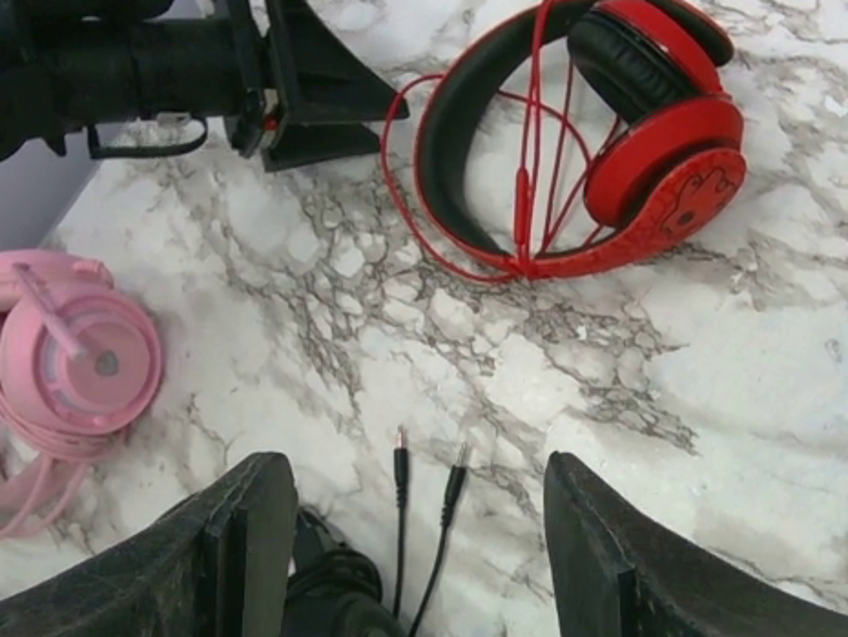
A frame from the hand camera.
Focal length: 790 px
How far is the red earcup at (630,8) from the end of the gripper fingers, in mm? A rough figure will do. Leave out the unit. 331
left/right distance from the fingertips to the pink headphones
Use mm. A rough figure will do. Leave out the unit. Use signs: + is left. +238
Give me the side offset to the red headset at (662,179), measured from the fingertips. Use mm. A rough figure will do. Leave out the unit. Positive means left. -109
Estimate how far from the lens the red ear cup at (699,125) is. Use mm. A rough figure will do. Leave out the unit. 369
Checking alignment with the red ear cup at (699,125): does the arm go left or right? right
What's the along-axis gap between the gripper tips and the red headset, in mm? A rough figure will do. Leave out the unit. 225
What's the forward offset of the pink headphones from the fingertips along the tool axis, in mm? A rough figure will do. Leave out the unit. 246
